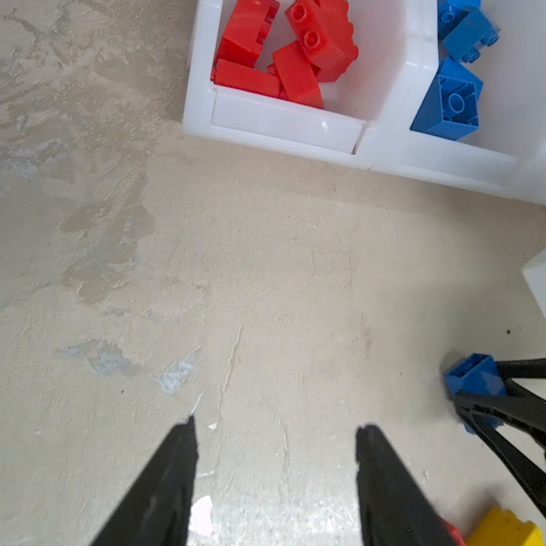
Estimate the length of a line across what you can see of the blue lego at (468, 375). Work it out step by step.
Real span: about 3.4 cm
Edge pixels: (444, 377), (498, 374)
Span in pixels = sqrt((498 - 444)^2 + (377 - 374)^2) = 54 px
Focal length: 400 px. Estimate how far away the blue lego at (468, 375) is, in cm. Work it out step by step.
Depth = focal length * real span / span in pixels = 400 * 3.4 / 54 = 25.2 cm
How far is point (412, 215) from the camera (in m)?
0.292
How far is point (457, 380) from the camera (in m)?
0.263
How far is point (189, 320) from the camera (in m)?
0.230
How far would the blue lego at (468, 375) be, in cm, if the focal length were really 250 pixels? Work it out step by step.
Depth = focal length * real span / span in pixels = 250 * 3.4 / 54 = 15.7 cm
